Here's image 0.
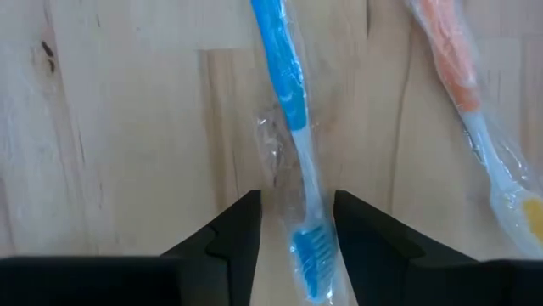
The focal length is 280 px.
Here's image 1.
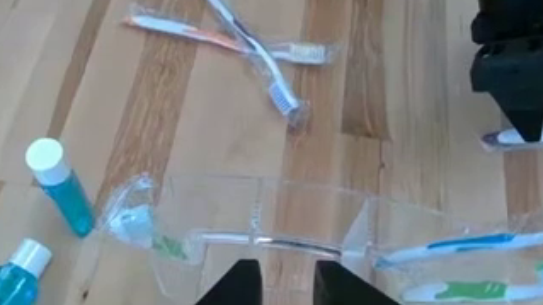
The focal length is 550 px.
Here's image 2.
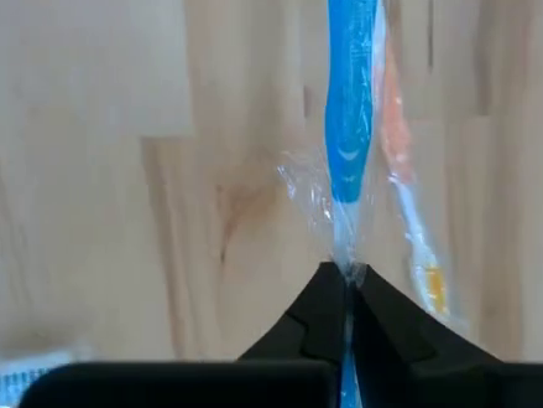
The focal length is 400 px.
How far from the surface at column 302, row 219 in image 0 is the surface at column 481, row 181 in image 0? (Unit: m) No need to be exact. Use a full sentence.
A string stretched from the surface at column 481, row 181 in image 0 to the surface at column 302, row 219 in image 0 would measure 0.08 m.

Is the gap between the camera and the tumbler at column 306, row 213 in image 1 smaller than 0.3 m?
No

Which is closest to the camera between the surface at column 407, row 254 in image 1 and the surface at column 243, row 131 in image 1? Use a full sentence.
Depth-wise, of the surface at column 407, row 254 in image 1 and the surface at column 243, row 131 in image 1, the nearer is the surface at column 407, row 254 in image 1.

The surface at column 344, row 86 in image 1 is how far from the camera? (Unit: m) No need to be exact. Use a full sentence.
Seen from the camera, the surface at column 344, row 86 in image 1 lies at a depth of 0.48 m.

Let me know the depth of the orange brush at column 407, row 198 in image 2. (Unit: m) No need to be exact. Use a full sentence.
Seen from the camera, the orange brush at column 407, row 198 in image 2 lies at a depth of 0.18 m.

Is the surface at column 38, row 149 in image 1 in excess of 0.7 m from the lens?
No

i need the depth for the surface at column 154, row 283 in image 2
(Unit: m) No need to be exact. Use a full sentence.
The estimated depth of the surface at column 154, row 283 in image 2 from the camera is 0.17 m.

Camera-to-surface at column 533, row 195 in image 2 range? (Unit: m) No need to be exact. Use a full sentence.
The surface at column 533, row 195 in image 2 has a depth from the camera of 0.19 m.

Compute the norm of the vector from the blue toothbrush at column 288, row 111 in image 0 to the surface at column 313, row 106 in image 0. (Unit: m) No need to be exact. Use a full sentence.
The vector from the blue toothbrush at column 288, row 111 in image 0 to the surface at column 313, row 106 in image 0 has a length of 0.01 m.

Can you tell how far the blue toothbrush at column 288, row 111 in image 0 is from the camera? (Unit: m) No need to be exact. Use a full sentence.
Relative to the camera, the blue toothbrush at column 288, row 111 in image 0 sits at a depth of 0.11 m.

